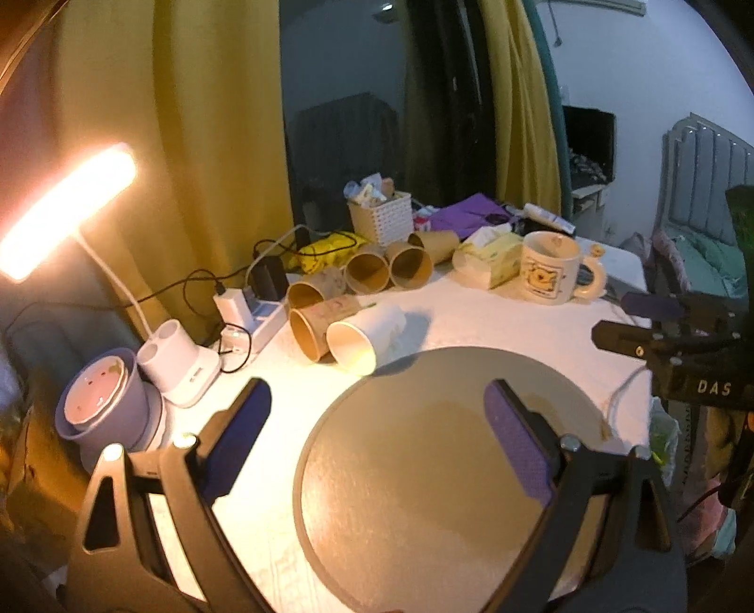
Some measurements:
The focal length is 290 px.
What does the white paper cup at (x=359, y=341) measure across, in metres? about 0.064 metres
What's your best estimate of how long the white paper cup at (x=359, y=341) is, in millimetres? about 96 millimetres
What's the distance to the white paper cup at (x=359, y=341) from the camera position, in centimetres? about 31.6 centimetres
